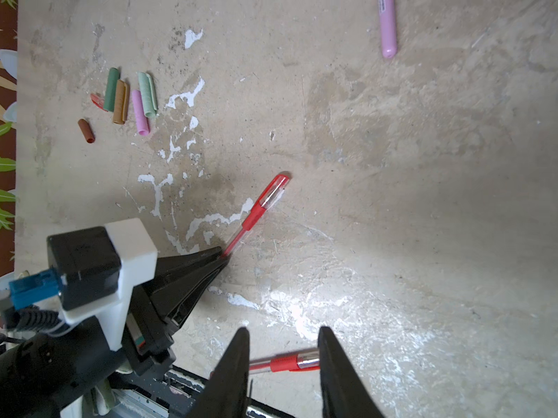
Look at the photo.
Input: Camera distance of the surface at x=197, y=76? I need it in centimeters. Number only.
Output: 27.9
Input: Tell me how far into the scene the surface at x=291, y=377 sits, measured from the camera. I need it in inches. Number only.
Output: 8.7
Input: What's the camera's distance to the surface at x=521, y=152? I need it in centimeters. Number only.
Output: 14.9
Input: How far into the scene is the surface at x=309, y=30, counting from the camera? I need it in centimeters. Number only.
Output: 21.6
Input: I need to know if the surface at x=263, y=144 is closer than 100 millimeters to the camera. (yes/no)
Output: No
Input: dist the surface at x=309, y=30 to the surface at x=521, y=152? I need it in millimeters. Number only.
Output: 187
